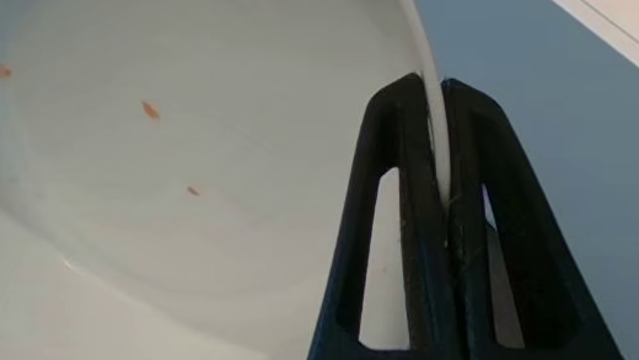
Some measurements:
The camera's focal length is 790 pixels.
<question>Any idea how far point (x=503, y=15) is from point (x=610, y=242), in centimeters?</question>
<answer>20.5 cm</answer>
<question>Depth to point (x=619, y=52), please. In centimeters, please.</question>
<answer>52.9 cm</answer>
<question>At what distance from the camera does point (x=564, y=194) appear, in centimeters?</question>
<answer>66.7 cm</answer>
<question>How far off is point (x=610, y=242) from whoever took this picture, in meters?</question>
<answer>0.641 m</answer>
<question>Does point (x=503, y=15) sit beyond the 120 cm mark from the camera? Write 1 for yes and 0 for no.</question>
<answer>0</answer>
